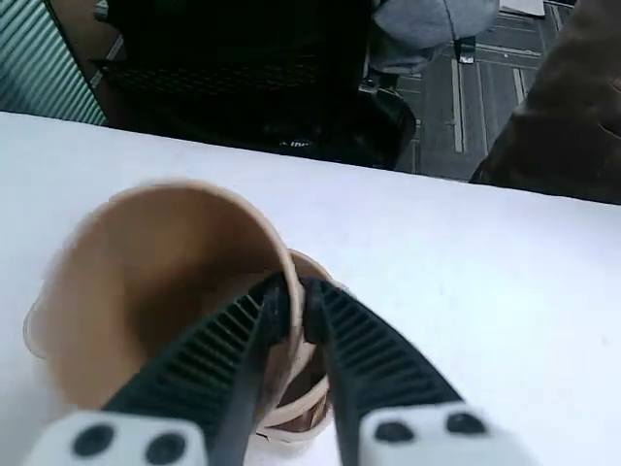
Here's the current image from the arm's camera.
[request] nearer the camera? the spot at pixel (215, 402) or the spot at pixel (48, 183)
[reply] the spot at pixel (215, 402)
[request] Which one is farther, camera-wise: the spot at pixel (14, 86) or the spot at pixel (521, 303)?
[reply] the spot at pixel (14, 86)
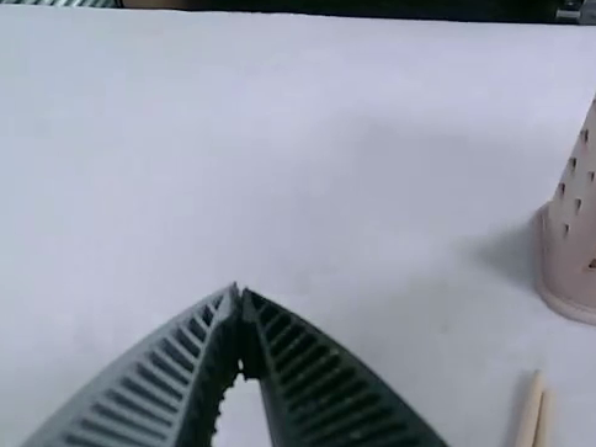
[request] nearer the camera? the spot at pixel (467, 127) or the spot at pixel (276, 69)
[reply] the spot at pixel (467, 127)
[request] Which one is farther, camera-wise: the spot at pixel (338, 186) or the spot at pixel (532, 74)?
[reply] the spot at pixel (532, 74)
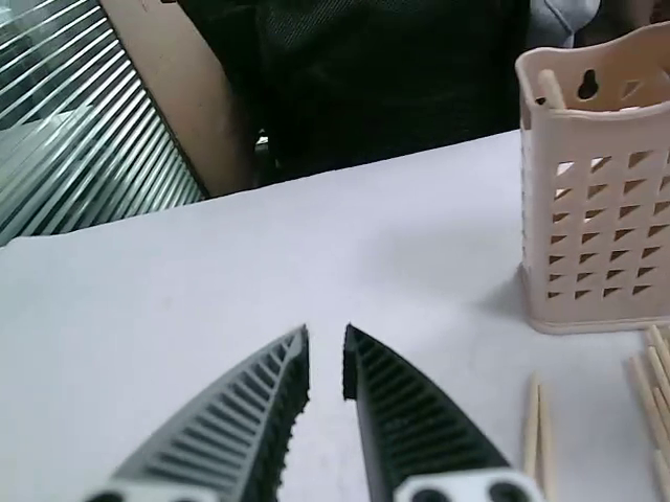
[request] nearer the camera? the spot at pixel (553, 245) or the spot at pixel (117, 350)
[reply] the spot at pixel (553, 245)
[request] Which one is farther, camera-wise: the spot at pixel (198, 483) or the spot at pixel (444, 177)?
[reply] the spot at pixel (444, 177)
